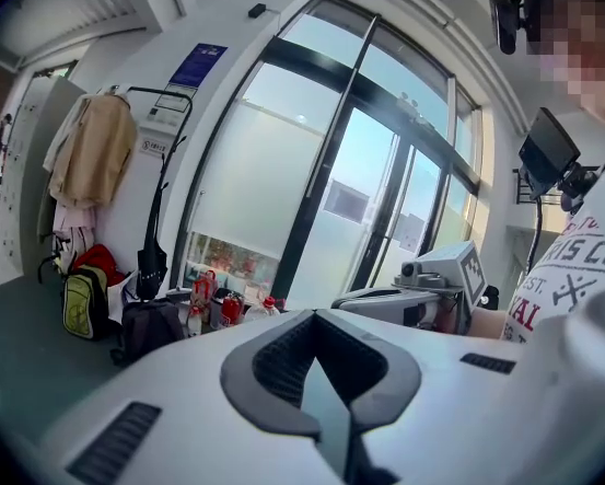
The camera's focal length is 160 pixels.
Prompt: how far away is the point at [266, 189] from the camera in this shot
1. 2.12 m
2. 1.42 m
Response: 2

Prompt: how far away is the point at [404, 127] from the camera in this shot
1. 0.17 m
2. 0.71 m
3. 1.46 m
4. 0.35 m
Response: 3

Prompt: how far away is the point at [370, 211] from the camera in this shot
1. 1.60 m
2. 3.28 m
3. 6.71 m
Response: 1

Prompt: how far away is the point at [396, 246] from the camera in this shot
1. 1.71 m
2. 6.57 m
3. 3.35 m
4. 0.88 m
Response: 1

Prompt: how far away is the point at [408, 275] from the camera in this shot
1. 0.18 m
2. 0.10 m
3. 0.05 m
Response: 1

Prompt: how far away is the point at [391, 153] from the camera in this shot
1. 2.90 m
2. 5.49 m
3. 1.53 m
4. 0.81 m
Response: 3

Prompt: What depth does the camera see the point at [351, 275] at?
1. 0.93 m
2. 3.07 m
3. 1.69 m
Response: 3

